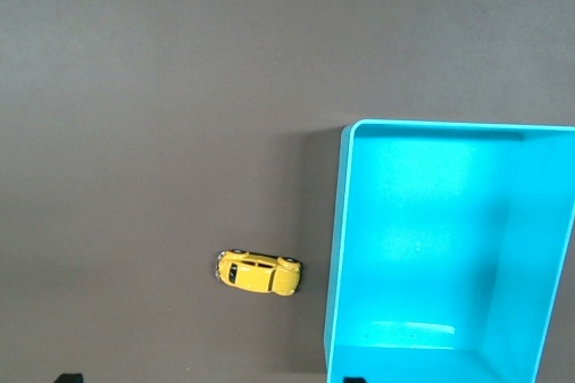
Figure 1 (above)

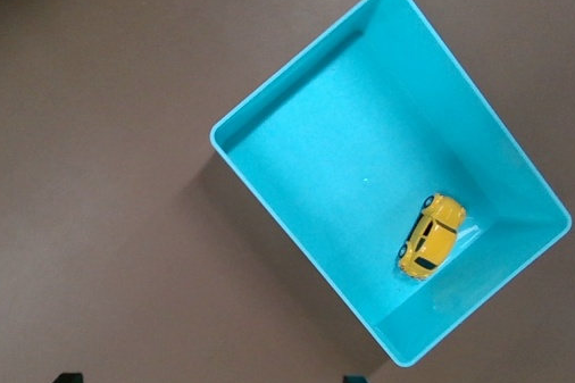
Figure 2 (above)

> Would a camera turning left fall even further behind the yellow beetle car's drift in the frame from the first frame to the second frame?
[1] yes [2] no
[1] yes
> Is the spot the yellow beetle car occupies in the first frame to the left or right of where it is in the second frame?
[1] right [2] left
[2] left
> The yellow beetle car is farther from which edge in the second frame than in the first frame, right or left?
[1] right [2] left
[2] left
